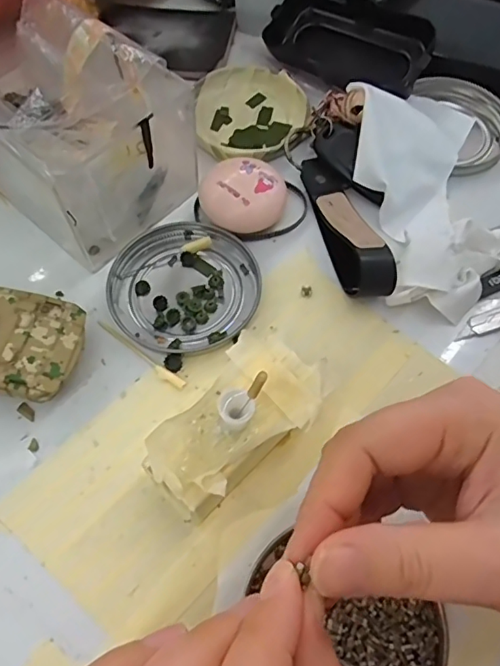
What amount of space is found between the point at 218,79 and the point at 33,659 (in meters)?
0.341

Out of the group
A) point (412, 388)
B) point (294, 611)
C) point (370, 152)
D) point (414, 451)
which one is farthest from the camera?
point (370, 152)

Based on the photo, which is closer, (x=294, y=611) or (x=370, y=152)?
(x=294, y=611)

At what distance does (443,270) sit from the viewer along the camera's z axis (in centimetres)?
27.3

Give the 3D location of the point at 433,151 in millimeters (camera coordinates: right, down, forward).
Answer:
(111, -110, 316)

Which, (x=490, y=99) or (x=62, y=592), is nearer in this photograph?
(x=62, y=592)

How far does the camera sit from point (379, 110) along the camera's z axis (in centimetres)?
31.2

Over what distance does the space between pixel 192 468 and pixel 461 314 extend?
0.164 metres

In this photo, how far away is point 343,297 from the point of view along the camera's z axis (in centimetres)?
28.4

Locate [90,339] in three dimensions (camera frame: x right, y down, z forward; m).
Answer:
(-0.083, 0.003, 0.272)

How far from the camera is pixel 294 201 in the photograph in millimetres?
312

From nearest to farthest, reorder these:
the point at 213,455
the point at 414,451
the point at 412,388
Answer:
the point at 414,451
the point at 213,455
the point at 412,388

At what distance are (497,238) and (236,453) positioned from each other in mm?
185

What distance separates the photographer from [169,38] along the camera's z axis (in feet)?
1.226

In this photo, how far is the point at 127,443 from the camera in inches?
9.77

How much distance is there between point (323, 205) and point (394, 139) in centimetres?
5.8

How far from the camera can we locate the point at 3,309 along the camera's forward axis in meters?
0.252

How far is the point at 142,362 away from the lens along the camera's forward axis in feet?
0.870

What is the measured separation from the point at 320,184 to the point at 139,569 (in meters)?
0.228

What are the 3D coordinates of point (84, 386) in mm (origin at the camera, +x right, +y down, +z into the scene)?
(-82, 26, 259)

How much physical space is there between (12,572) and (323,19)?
0.382 metres

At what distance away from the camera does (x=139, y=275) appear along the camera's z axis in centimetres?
28.8

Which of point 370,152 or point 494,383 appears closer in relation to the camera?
point 494,383
